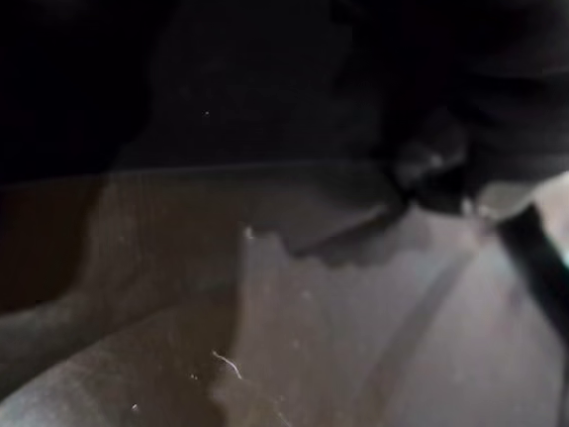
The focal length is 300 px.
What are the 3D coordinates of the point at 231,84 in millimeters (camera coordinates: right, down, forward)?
(-14, -34, 82)

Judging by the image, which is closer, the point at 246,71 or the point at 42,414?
the point at 42,414

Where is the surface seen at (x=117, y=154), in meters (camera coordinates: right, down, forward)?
(-0.040, -0.014, 0.075)

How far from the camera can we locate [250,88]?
0.282 ft

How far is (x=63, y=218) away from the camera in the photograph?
0.069m

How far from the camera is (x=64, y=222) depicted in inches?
2.69

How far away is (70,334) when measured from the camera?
0.210 feet

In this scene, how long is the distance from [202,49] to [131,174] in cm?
3.5

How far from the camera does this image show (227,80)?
3.20 inches

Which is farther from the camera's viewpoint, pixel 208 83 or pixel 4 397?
pixel 208 83

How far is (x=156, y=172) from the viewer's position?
0.271 feet

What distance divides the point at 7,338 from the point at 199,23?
78 mm

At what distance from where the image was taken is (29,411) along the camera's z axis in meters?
0.058

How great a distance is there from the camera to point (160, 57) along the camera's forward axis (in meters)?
0.071

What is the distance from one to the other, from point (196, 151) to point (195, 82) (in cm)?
1.8

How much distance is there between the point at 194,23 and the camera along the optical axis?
72 mm

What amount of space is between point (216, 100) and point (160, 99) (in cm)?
1.4

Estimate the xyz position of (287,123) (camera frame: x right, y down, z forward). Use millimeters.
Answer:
(1, -29, 98)
